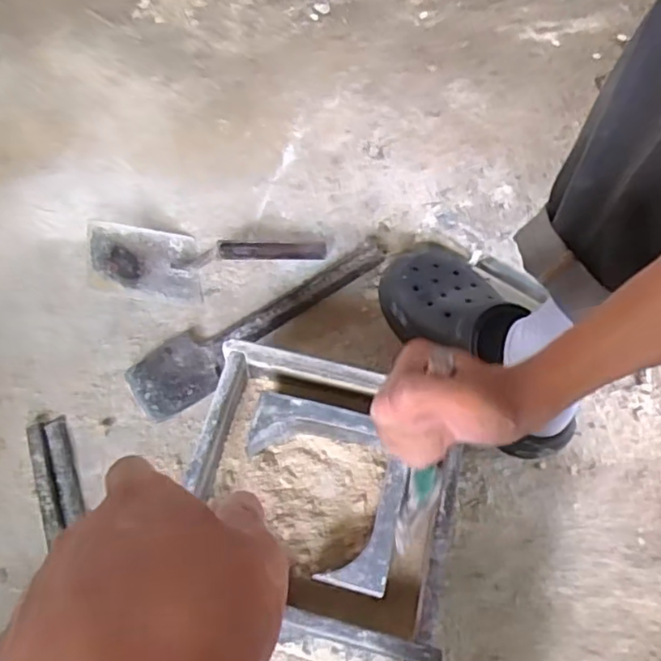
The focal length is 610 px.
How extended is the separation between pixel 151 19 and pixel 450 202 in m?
0.60

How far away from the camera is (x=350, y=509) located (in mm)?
556

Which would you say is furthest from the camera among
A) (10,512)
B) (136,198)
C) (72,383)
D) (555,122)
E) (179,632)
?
(555,122)

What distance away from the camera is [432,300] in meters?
0.68

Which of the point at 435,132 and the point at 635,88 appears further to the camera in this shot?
the point at 435,132

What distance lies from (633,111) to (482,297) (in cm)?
23.9

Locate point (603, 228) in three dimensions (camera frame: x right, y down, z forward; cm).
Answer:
(23.6, -8.9, 52.9)

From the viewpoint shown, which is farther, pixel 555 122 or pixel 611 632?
pixel 555 122

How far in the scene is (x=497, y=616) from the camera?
59.6 cm

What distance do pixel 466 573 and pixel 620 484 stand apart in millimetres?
189

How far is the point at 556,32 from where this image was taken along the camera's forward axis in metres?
1.02

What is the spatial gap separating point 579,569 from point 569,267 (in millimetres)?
302

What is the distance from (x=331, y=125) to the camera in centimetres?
89.2

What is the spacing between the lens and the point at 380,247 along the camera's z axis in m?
0.80

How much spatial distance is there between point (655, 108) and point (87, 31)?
2.866 feet

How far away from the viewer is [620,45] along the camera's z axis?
1.00m

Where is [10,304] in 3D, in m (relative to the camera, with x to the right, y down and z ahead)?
(-0.397, -0.032, 0.761)

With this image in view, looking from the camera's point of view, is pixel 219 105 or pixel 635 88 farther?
pixel 219 105

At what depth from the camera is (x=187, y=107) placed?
908 millimetres

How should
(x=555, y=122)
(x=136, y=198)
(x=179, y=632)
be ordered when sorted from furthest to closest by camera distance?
(x=555, y=122)
(x=136, y=198)
(x=179, y=632)

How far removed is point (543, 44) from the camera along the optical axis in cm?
100.6

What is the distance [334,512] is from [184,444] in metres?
0.21

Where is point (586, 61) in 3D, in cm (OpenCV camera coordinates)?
(40.7, -42.8, 97.6)
